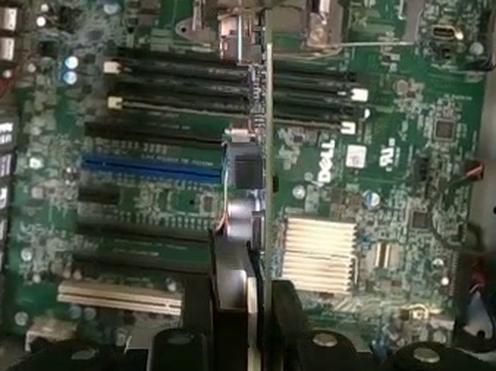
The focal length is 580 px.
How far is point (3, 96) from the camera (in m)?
0.34
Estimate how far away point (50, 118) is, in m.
0.36
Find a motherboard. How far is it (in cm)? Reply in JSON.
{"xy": [129, 98], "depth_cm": 34.8}
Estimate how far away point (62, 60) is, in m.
0.36
